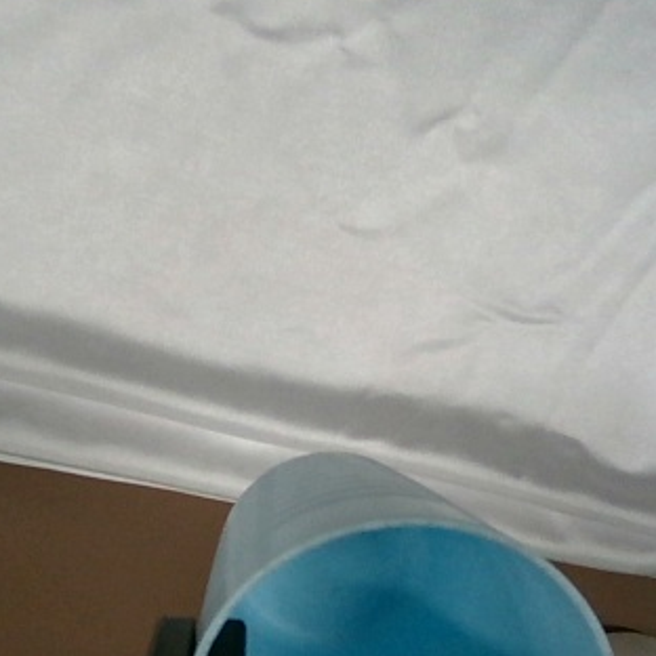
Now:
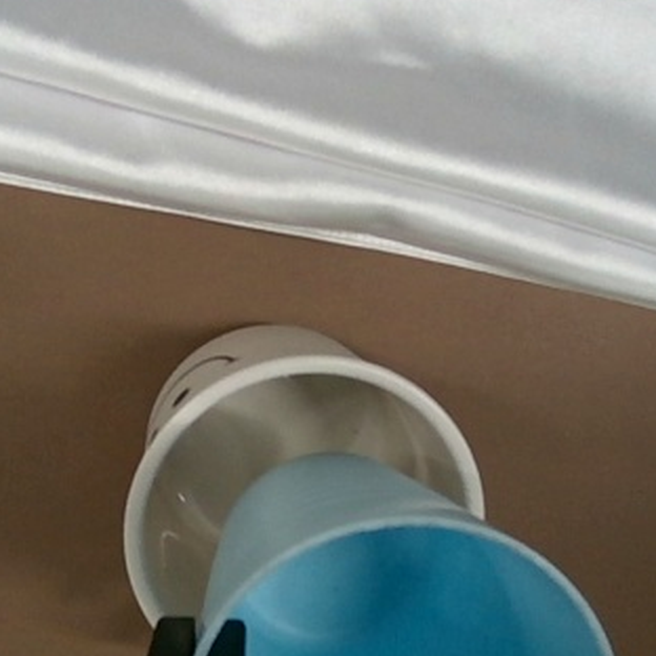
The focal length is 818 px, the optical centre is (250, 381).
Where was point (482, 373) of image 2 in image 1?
out of view
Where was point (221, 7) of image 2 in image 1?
[607, 447]
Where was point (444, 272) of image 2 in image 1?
out of view
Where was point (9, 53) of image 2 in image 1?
[479, 476]
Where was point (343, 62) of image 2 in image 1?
out of view
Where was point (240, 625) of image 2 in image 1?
on the gripper
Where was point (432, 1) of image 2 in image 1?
out of view
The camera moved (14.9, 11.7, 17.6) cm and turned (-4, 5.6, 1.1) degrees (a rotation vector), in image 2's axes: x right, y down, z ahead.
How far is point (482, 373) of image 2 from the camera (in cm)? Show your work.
Same point in image 1: out of view, so can't triangulate
Estimated depth ~ 29.2 cm
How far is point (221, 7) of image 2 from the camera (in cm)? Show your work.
Same point in image 1: (607, 447)
Lens distortion: small
With the camera's turn undone = (607, 447) rotated by (4, -5.6, -1.1) degrees = (515, 383)
Parallax in y = 383 - 7 = 376 px
Pixels from centre = 383 - 381 = 2 px
Depth = (focal length * move down - pixels from centre * move ahead) / parallax = (818 * 11.7 - 2 * 17.6) / 376 = (9570.6 - 35.2) / 376 = 9535.4 / 376 = 25.4 cm
